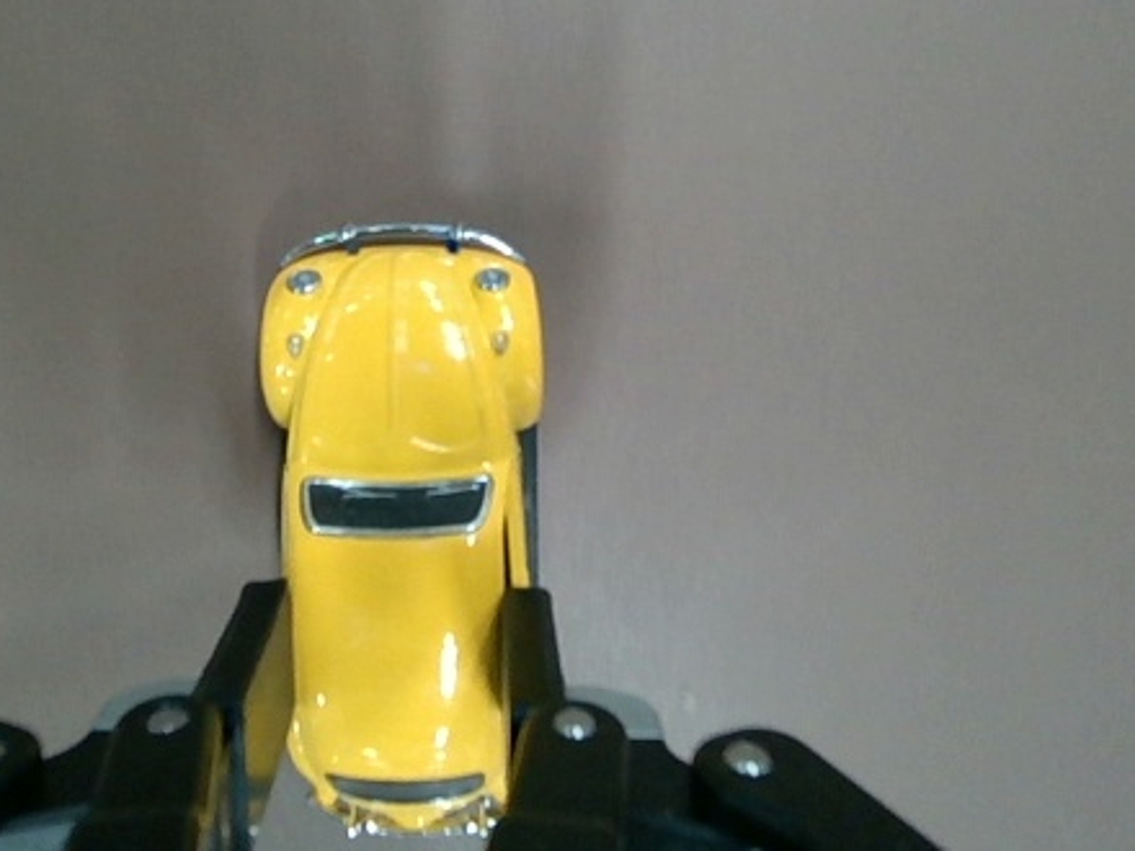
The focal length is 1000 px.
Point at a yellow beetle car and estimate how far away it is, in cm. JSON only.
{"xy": [401, 328], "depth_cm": 15.0}
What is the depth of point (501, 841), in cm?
9.0
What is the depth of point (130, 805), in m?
0.10
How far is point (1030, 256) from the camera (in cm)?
18.5
